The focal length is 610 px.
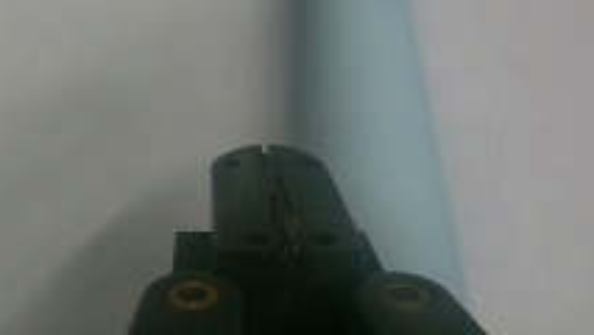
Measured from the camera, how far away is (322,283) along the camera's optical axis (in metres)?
0.079

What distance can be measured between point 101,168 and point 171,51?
0.034 m

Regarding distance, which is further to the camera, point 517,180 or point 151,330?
point 517,180

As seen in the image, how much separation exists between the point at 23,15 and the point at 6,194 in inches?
1.80

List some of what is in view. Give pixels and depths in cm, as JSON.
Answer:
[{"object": "brush handle", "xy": [363, 82], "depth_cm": 12.7}]

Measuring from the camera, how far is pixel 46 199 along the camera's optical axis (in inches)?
5.10

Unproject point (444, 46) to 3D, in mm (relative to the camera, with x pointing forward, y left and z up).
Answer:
(155, -35, 30)

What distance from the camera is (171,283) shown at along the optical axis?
7.4 cm

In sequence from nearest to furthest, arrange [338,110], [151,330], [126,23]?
1. [151,330]
2. [338,110]
3. [126,23]

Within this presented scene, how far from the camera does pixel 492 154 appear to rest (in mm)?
148

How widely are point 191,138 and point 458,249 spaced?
2.52 inches

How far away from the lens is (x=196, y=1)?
0.491 ft

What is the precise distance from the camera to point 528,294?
139mm

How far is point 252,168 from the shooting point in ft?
0.320

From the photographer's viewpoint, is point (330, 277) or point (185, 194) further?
point (185, 194)

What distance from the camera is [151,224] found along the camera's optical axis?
13.1cm

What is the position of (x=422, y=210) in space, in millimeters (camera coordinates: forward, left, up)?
(118, -23, -8)

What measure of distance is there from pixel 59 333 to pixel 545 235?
0.356 ft
